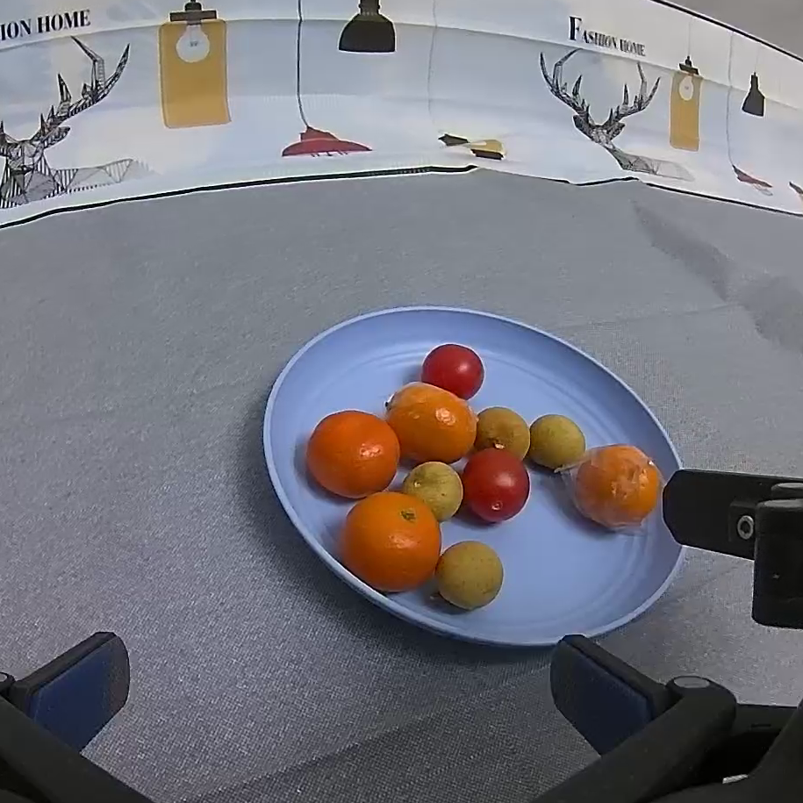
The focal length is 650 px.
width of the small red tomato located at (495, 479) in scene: 0.03 m
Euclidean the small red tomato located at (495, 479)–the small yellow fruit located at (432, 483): 0.03 m
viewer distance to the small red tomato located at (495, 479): 0.27 m
